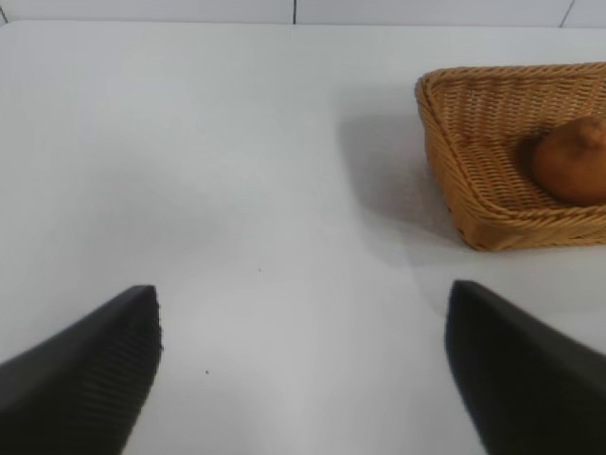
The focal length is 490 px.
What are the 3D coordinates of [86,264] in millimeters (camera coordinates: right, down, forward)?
(-191, 43, 422)

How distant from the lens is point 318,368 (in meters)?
0.374

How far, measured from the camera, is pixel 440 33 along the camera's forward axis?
690mm

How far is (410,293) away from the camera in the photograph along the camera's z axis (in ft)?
1.384

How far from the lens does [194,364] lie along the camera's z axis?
371 millimetres

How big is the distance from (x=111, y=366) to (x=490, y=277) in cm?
39.6

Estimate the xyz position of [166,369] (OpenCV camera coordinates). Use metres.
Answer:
(-0.107, 0.116, 0.367)

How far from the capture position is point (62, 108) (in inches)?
21.57

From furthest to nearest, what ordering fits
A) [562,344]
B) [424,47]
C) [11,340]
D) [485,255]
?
1. [424,47]
2. [485,255]
3. [11,340]
4. [562,344]

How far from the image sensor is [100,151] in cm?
50.9

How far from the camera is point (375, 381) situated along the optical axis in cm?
37.0

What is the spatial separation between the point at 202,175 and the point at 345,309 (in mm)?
202

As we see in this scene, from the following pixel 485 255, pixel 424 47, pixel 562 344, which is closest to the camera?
pixel 562 344

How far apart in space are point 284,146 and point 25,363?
1.508 ft

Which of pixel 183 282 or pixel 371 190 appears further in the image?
pixel 371 190

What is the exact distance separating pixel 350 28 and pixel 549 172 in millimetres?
349

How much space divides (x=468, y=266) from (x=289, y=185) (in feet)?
0.617

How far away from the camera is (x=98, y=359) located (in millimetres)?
91

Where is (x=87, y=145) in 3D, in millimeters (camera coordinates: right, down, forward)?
(-231, -72, 513)

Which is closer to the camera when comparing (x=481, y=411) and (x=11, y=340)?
(x=481, y=411)

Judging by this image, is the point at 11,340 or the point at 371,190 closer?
the point at 11,340

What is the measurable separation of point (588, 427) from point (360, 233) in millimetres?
392

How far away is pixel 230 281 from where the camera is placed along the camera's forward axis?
0.419 metres
